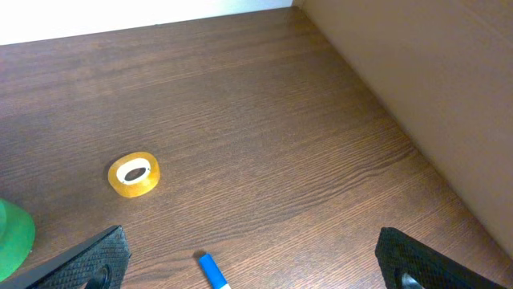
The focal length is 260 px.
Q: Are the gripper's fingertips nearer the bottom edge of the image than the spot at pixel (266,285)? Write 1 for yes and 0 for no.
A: 0.
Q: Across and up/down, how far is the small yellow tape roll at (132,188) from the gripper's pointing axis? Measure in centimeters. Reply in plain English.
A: Aligning the claw with the small yellow tape roll at (132,188) in the end effector's frame takes 14.7 centimetres to the left and 10.7 centimetres down.
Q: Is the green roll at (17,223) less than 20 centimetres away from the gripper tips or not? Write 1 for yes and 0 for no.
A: 0
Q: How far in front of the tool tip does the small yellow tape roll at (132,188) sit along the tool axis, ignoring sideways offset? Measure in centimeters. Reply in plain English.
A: Counting only the direction the gripper points, the small yellow tape roll at (132,188) is ahead of the jaw tips by 18.8 centimetres.
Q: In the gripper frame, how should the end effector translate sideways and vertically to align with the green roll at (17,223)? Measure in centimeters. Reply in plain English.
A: To center the green roll at (17,223) on the tool axis, the gripper moves 23.9 centimetres to the left and 10.9 centimetres down.
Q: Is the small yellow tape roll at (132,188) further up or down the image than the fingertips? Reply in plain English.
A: The small yellow tape roll at (132,188) is further up in the image.
